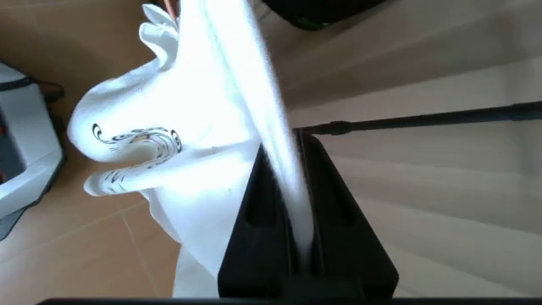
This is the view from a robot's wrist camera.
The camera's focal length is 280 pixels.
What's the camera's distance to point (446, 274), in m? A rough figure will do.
Around 0.87m.
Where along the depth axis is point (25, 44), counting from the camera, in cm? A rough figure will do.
Maybe 93cm.
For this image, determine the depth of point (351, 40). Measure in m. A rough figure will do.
About 0.87m.
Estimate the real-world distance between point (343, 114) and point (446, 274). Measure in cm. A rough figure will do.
They're about 63cm apart.
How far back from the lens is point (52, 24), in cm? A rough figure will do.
97cm, roughly.
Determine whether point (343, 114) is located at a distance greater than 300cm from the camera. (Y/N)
N
